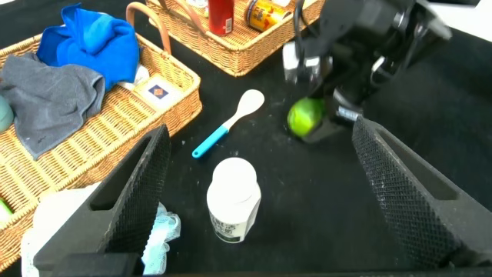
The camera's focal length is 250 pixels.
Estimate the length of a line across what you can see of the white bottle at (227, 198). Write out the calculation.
Physical span: about 5.2 cm
Edge pixels: (208, 193), (257, 206)
Apparent span = sqrt((257 - 208)^2 + (206 - 193)^2) = 51 px
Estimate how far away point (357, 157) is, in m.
0.414
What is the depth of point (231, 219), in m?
0.247
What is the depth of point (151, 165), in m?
0.100
